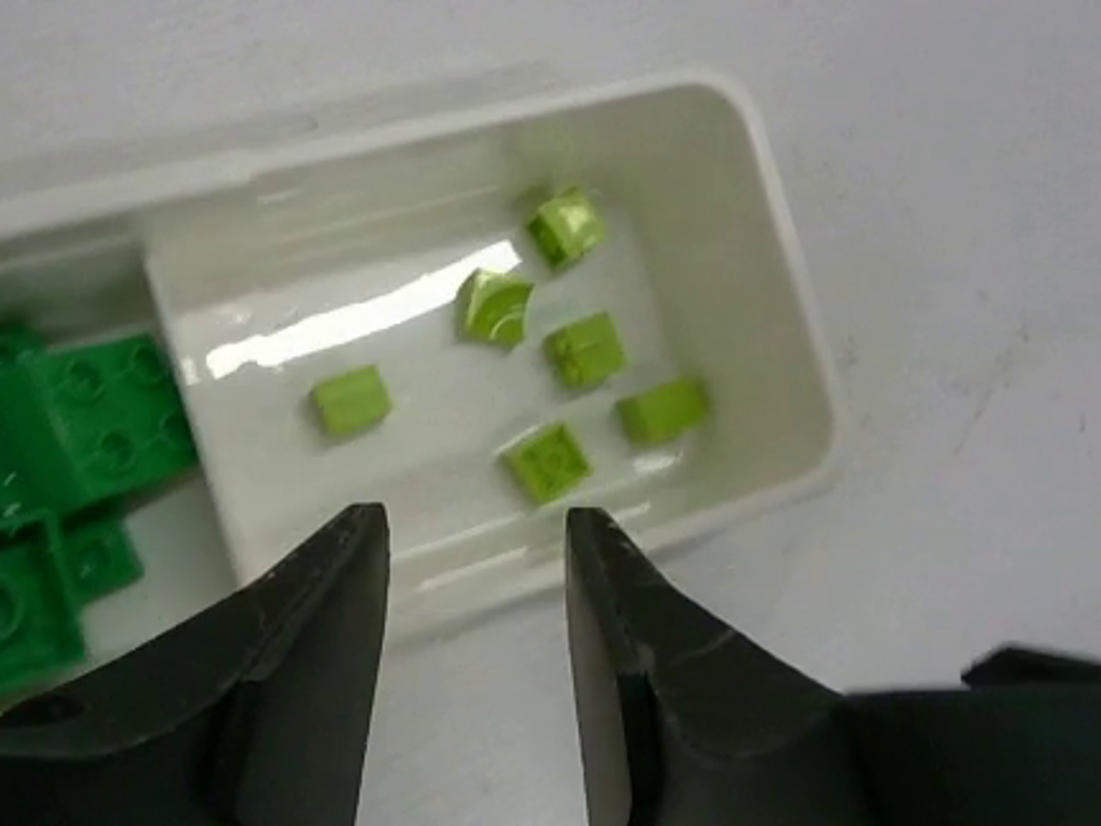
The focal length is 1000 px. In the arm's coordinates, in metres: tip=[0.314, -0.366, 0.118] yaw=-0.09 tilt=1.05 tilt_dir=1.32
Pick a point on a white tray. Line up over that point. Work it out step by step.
White tray: at (809, 381)
Where the gripper would land: (397, 541)
Gap right in the picture ≈ 0.086 m
Gap up in the picture ≈ 0.034 m
Picture right, in the arm's axes = (cos(yaw), sin(yaw)) = (cos(-0.09), sin(-0.09)) = (0.996, -0.090)
Picture up, in the arm's axes = (-sin(yaw), cos(yaw)) = (0.090, 0.996)
Move = gap right × picture right + gap up × picture up = 0.086 × (0.996, -0.090) + 0.034 × (0.090, 0.996) = (0.089, 0.026) m
Target = tip + move = (0.314, -0.366) + (0.089, 0.026) = (0.403, -0.340) m
Length of the move = √(0.089² + 0.026²) = 0.093 m
Lined up already (within 0.02 m)? 0.093 ≥ 0.02, so no
